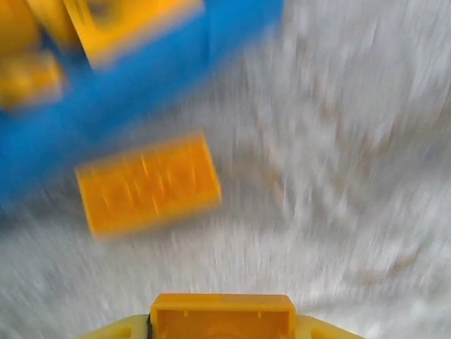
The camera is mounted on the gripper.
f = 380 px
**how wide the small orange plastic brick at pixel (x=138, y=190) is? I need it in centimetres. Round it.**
About 4 centimetres.

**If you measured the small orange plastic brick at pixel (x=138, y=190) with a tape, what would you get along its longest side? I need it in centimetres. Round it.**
Estimated 6 centimetres.

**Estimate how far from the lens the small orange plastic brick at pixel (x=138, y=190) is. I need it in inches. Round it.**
Somewhere near 7 inches.

